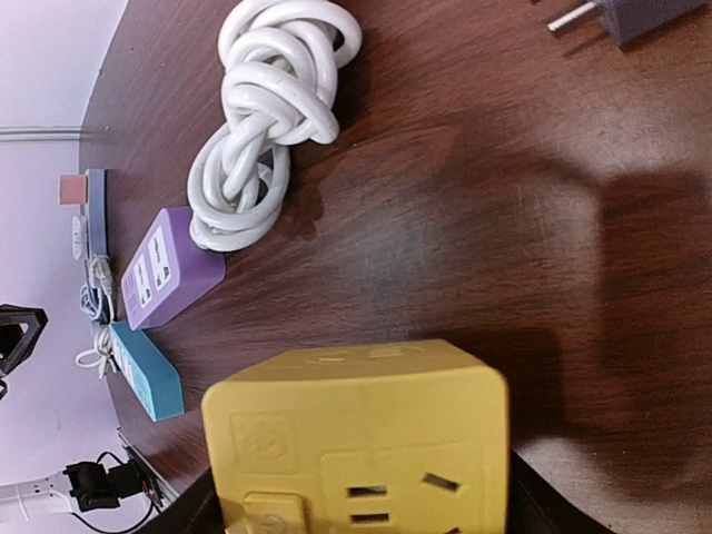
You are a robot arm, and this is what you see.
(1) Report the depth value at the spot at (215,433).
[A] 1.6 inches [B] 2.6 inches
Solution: [B]
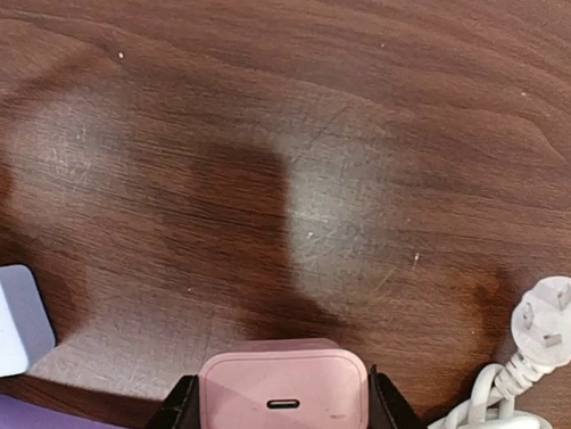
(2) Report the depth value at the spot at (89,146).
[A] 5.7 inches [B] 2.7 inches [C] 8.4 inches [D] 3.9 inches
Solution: [A]
